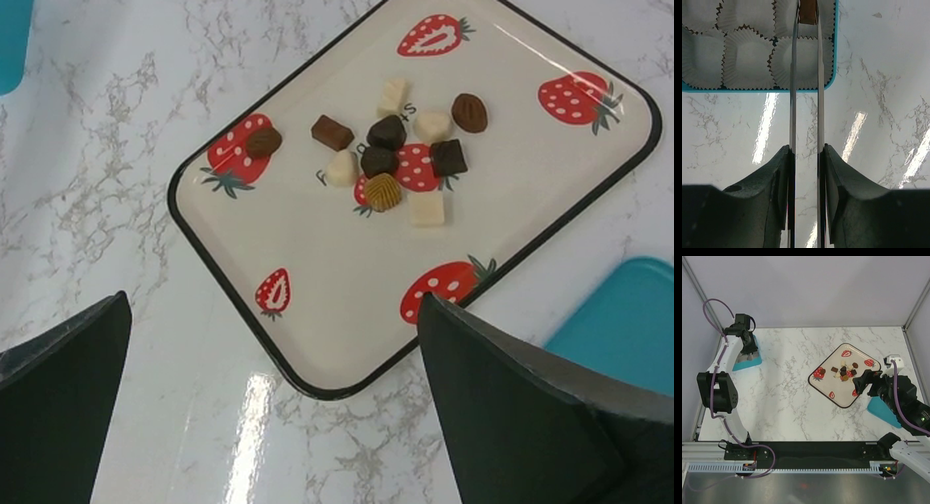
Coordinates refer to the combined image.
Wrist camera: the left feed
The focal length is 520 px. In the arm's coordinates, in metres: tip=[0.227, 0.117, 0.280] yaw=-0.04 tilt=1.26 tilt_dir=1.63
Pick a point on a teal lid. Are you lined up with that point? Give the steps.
Teal lid: at (638, 315)
Where the gripper would land if lowered vertically: (379, 392)
Error right in the picture: about 0.182 m
Error up in the picture: about 0.043 m
Picture right, in the arm's axes = (cos(yaw), sin(yaw)) = (cos(-0.04), sin(-0.04)) = (0.999, -0.040)
Picture up, in the arm's axes = (-sin(yaw), cos(yaw)) = (0.040, 0.999)
Move = error right * picture right + error up * picture up = 0.182 * (0.999, -0.040) + 0.043 * (0.040, 0.999) = (0.184, 0.036) m
Goal = tip + move = (0.227, 0.117) + (0.184, 0.036) = (0.411, 0.153) m
Length of the move = sqrt(0.184^2 + 0.036^2) = 0.187 m
Lined up (within 0.02 m)? 0.187 >= 0.02, so no
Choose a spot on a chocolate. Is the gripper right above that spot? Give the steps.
Chocolate: at (386, 163)
Where the gripper would land if lowered vertically: (379, 392)
Error right in the picture: about 0.023 m
Error up in the picture: about 0.182 m
Picture right, in the arm's axes = (cos(yaw), sin(yaw)) = (cos(-0.04), sin(-0.04)) = (0.999, -0.040)
Picture up, in the arm's axes = (-sin(yaw), cos(yaw)) = (0.040, 0.999)
Move = error right * picture right + error up * picture up = 0.023 * (0.999, -0.040) + 0.182 * (0.040, 0.999) = (0.030, 0.181) m
Goal = tip + move = (0.227, 0.117) + (0.030, 0.181) = (0.257, 0.298) m
Length of the move = sqrt(0.030^2 + 0.181^2) = 0.183 m
Lined up (within 0.02 m)? 0.183 >= 0.02, so no
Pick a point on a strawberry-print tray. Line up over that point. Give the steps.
Strawberry-print tray: at (320, 268)
Where the gripper would land if lowered vertically: (379, 392)
Error right in the picture: about -0.040 m
Error up in the picture: about 0.101 m
Picture right, in the arm's axes = (cos(yaw), sin(yaw)) = (cos(-0.04), sin(-0.04)) = (0.999, -0.040)
Picture up, in the arm's axes = (-sin(yaw), cos(yaw)) = (0.040, 0.999)
Move = error right * picture right + error up * picture up = -0.040 * (0.999, -0.040) + 0.101 * (0.040, 0.999) = (-0.036, 0.102) m
Goal = tip + move = (0.227, 0.117) + (-0.036, 0.102) = (0.191, 0.219) m
Length of the move = sqrt((-0.036)^2 + 0.102^2) = 0.108 m
Lined up to begin with (within 0.02 m)? 0.108 >= 0.02, so no
